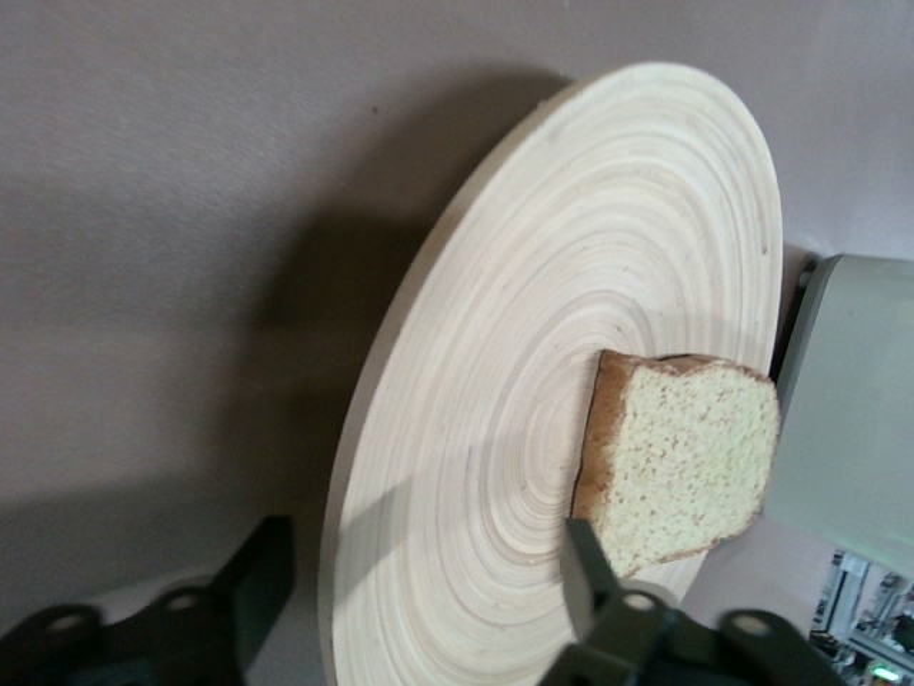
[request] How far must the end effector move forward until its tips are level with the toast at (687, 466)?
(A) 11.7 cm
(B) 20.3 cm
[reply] (A)
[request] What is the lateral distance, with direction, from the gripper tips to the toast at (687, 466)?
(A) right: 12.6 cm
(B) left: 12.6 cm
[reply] (A)
